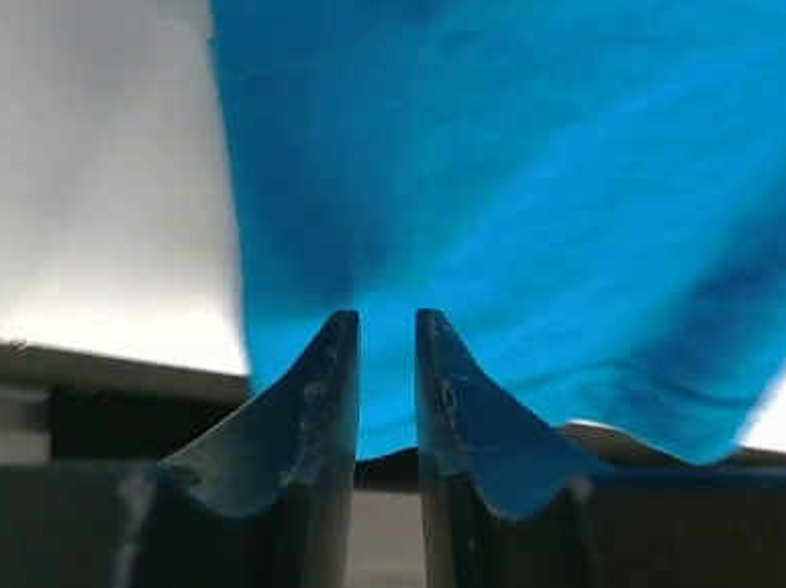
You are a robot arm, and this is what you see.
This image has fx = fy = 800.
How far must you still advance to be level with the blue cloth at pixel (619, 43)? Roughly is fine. Close to 0.02 metres.
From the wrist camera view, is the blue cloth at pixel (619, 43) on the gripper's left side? no
